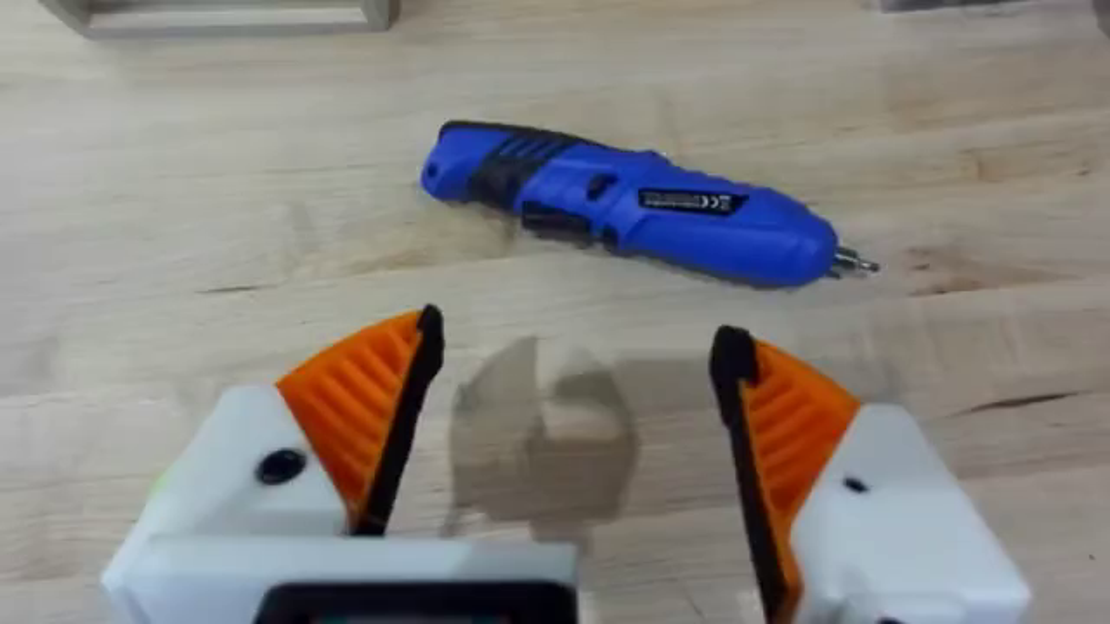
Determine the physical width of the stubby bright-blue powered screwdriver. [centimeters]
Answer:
4.7 cm.
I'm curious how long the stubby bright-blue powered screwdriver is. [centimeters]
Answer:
22.1 cm.
